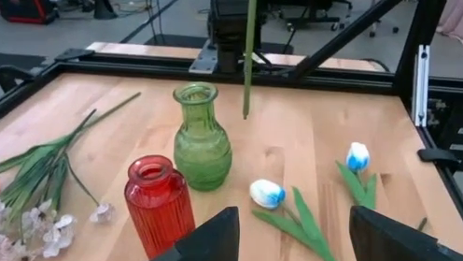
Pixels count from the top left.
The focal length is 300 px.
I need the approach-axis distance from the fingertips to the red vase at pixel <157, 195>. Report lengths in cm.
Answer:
about 12.8 cm
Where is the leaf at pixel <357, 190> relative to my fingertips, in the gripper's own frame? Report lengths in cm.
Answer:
right 11.2 cm / down 10.5 cm / forward 27.3 cm
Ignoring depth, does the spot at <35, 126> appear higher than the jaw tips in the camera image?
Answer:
yes
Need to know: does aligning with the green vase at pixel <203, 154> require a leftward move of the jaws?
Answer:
yes
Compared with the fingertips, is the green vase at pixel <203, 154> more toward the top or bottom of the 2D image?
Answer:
top
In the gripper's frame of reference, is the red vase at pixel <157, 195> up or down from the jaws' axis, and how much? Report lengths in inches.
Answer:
down 1.8 in
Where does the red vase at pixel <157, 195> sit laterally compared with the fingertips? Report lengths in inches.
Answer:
left 3.9 in
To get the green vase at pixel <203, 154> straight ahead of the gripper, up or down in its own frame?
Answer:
down
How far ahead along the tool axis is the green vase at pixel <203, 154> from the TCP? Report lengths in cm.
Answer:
about 25.4 cm
